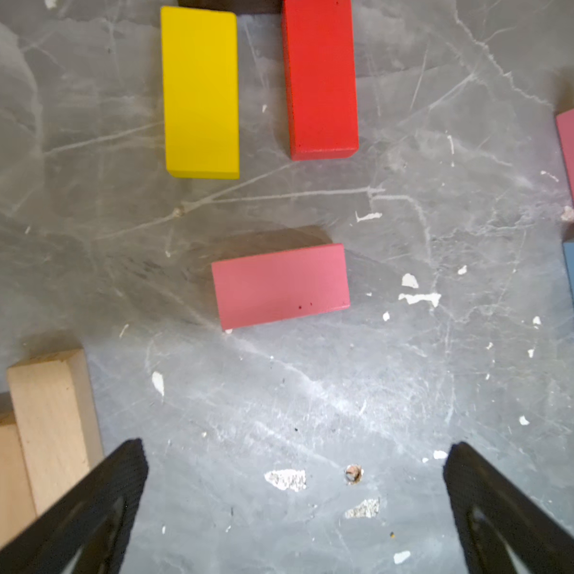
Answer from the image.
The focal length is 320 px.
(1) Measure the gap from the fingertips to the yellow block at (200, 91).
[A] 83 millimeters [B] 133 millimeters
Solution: [B] 133 millimeters
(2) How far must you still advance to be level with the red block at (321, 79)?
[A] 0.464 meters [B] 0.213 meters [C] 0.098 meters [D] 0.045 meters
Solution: [C] 0.098 meters
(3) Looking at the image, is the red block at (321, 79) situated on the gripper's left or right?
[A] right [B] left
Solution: [A] right
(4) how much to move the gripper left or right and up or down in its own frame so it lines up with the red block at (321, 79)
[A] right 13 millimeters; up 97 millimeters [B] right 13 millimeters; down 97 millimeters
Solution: [A] right 13 millimeters; up 97 millimeters
